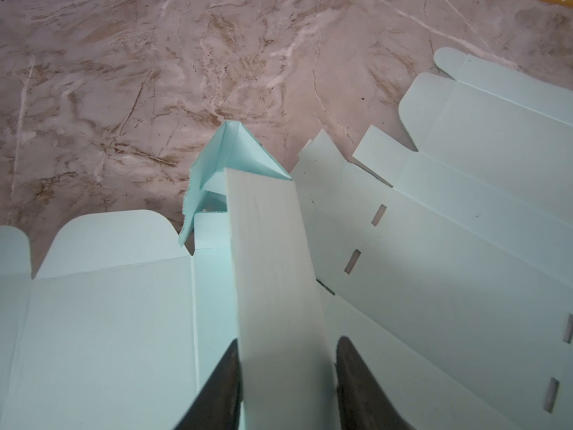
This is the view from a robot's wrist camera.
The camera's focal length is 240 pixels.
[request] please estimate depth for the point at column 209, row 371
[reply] 16 centimetres
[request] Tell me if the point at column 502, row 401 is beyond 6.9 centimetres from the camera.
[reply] Yes
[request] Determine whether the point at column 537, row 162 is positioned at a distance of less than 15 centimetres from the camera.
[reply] No
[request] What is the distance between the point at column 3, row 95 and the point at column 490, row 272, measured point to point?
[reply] 55 centimetres
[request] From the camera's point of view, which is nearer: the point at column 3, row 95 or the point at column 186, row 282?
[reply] The point at column 186, row 282
